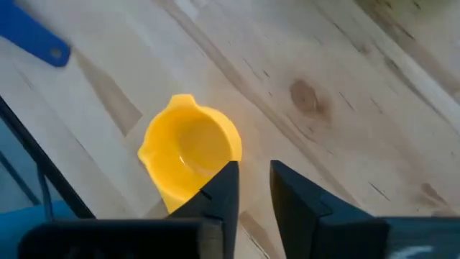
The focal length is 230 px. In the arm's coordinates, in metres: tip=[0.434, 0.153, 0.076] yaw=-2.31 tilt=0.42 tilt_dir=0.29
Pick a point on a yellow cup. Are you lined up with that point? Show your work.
Yellow cup: pixel (190, 154)
Where the gripper would land: (284, 140)
Offset right in the image ≈ -0.076 m
Offset up in the image ≈ -0.016 m
Image right, in the arm's axes = (cos(yaw), sin(yaw)) = (cos(-2.31), sin(-2.31)) = (-0.674, -0.739)
Image up, in the arm's axes = (-sin(yaw), cos(yaw)) = (0.739, -0.674)
Move = offset right × image right + offset up × image up = -0.076 × (-0.674, -0.739) + (-0.016) × (0.739, -0.674) = (0.039, 0.067) m
Target = tip + move = (0.434, 0.153) + (0.039, 0.067) = (0.473, 0.220) m
Length of the move = √(0.039² + 0.067²) = 0.078 m
Lined up (within 0.02 m)? 0.078 ≥ 0.02, so no
